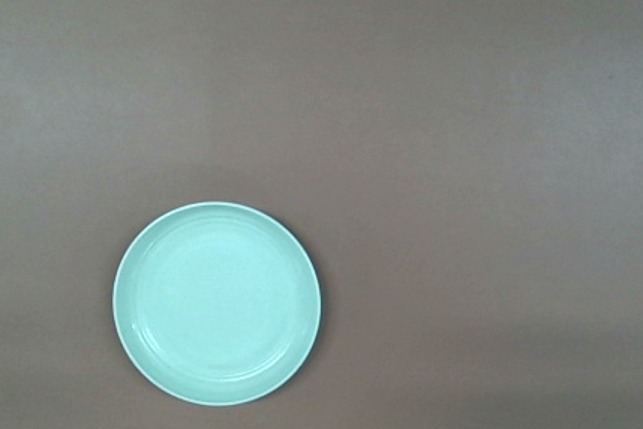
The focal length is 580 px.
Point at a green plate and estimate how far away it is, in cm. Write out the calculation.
Location: (215, 285)
Endpoints: (113, 303), (320, 303)
Size in pixels = 320 - 113 = 207 px
Actual size: about 19.8 cm
Depth = focal length * actual size / size in pixels = 580 * 19.8 / 207 = 55.5 cm
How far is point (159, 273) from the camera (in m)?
0.569
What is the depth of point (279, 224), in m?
0.544
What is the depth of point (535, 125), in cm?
55.1
